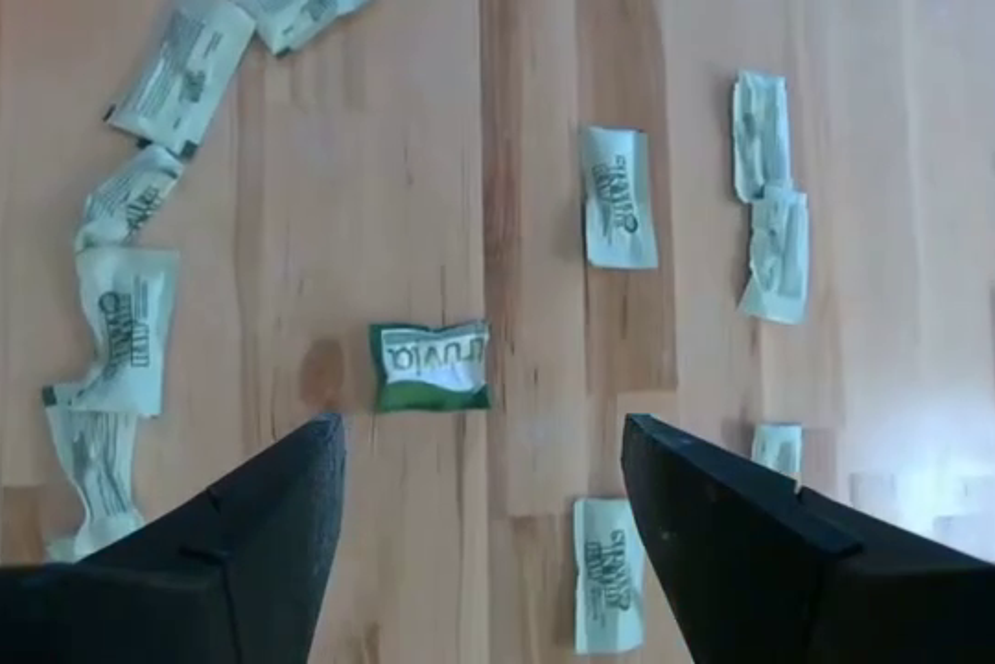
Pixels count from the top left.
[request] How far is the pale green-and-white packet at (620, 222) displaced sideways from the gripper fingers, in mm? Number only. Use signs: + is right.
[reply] +69
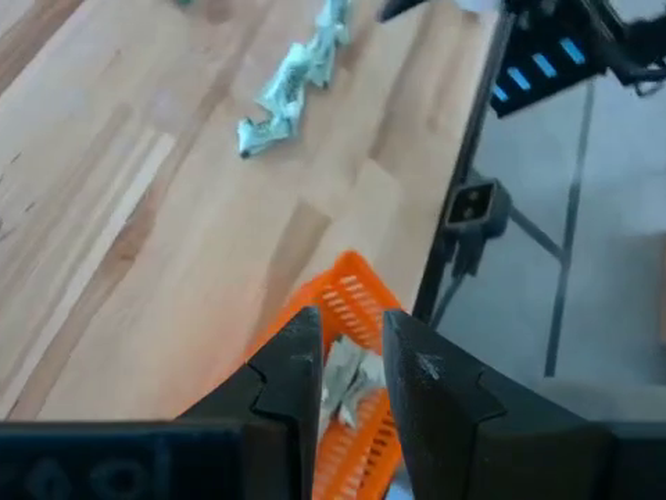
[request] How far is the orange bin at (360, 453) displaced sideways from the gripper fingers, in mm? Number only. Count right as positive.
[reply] +18
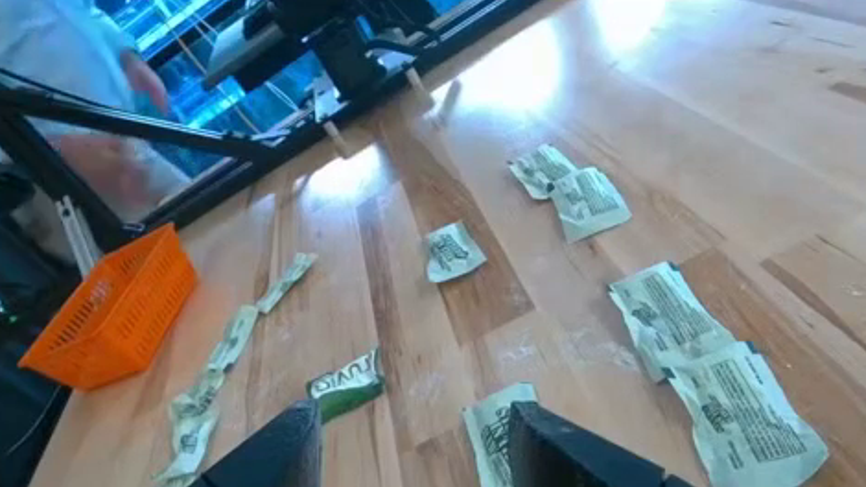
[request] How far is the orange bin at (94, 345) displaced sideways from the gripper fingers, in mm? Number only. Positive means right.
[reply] -226
